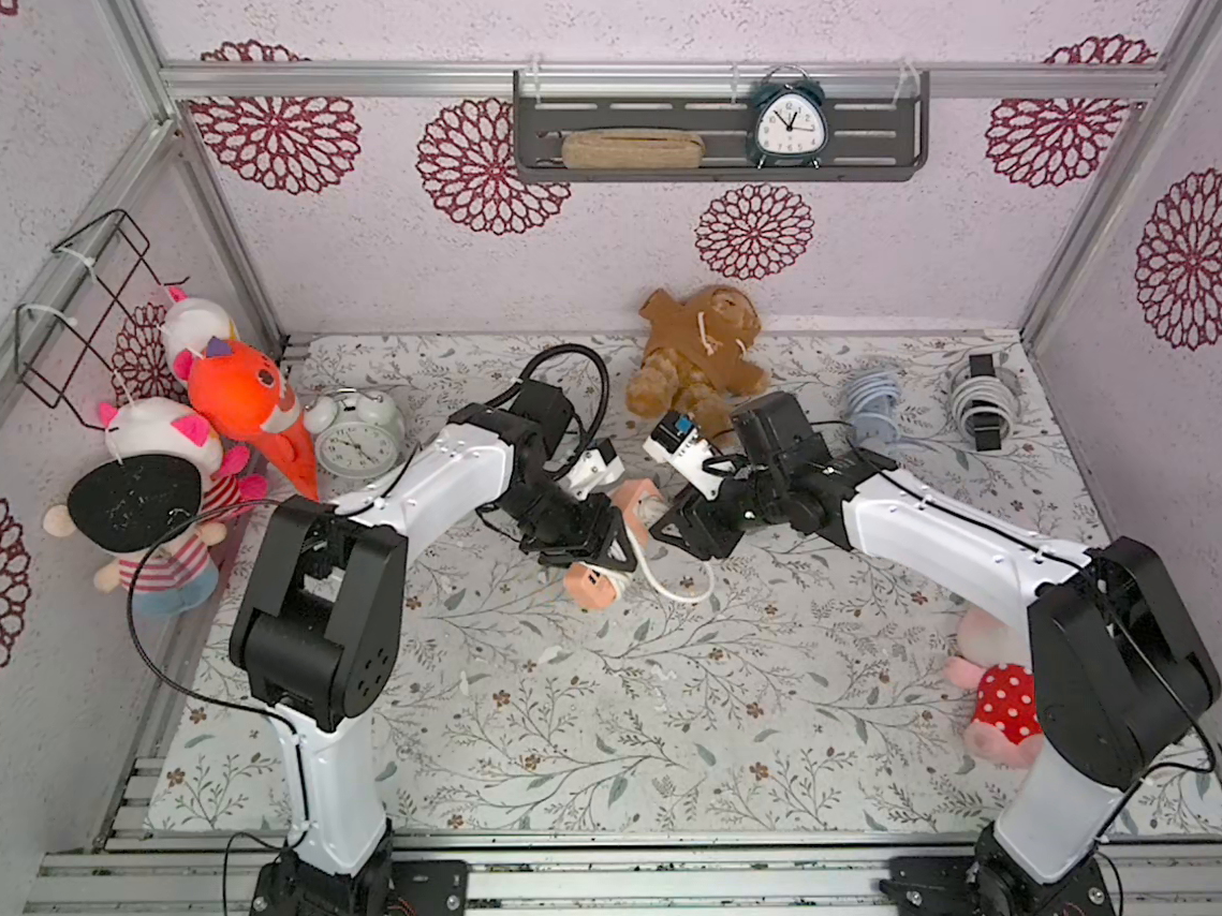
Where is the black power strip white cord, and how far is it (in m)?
(985, 403), 1.060 m
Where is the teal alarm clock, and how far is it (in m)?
(788, 124), 0.915 m
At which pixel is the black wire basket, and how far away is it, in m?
(72, 343), 0.769 m
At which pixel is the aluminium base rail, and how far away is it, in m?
(166, 903), 0.772 m
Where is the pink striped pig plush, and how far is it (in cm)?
(180, 430), 85.4 cm
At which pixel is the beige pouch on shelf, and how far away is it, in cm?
(582, 149), 90.2 cm
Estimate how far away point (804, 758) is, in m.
0.845
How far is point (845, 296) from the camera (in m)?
1.239
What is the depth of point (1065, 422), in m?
1.201
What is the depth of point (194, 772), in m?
0.835
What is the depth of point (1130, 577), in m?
0.487
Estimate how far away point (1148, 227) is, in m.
1.024
